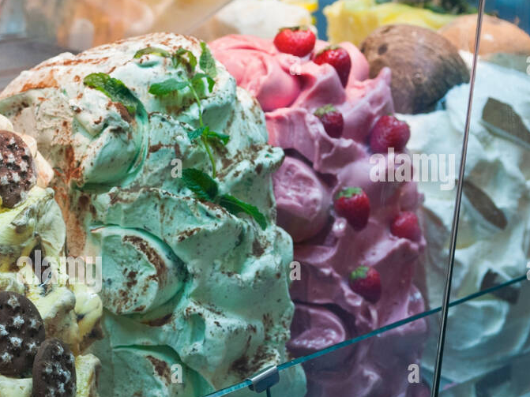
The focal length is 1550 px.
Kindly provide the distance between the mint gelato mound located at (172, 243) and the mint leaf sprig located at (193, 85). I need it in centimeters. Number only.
11.5

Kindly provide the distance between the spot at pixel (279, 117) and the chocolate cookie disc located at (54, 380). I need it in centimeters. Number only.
36.1

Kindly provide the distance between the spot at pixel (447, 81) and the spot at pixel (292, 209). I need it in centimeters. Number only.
20.8

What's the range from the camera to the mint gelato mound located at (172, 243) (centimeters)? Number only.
108.5

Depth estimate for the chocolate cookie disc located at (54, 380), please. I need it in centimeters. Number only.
99.2

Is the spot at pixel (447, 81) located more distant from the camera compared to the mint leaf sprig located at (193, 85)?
yes

